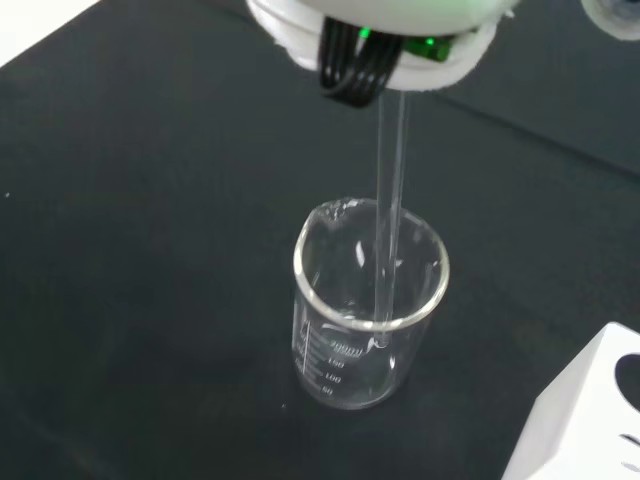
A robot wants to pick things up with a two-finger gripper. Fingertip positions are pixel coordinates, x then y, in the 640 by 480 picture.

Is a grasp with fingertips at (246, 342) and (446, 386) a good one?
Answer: No

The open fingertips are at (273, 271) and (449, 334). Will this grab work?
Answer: Yes

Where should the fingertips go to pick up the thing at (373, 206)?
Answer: [[272, 270], [456, 317]]

